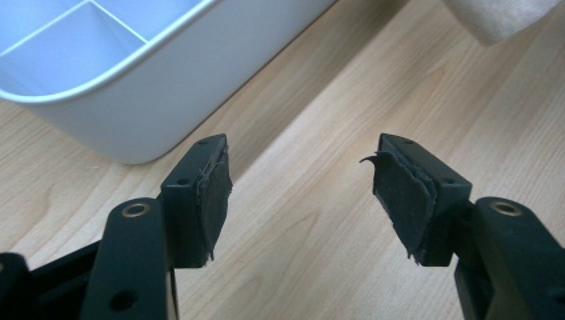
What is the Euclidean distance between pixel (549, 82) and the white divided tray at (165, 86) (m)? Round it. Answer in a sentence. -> Measured point to point, pixel (549, 82) and the white divided tray at (165, 86) are 0.25 m apart.
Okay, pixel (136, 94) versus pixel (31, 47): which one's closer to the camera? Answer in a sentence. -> In this photo, of pixel (136, 94) and pixel (31, 47), the one closer to the camera is pixel (136, 94).
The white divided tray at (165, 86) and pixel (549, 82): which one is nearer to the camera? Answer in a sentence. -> Looking at the white divided tray at (165, 86) and pixel (549, 82), what sits nearer the lens is the white divided tray at (165, 86).
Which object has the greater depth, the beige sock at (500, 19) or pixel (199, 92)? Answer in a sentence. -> Comparing pixel (199, 92) and the beige sock at (500, 19), the more distant object is pixel (199, 92).
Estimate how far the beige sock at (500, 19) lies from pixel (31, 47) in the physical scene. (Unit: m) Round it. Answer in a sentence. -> The distance of pixel (31, 47) from the beige sock at (500, 19) is about 0.23 m.
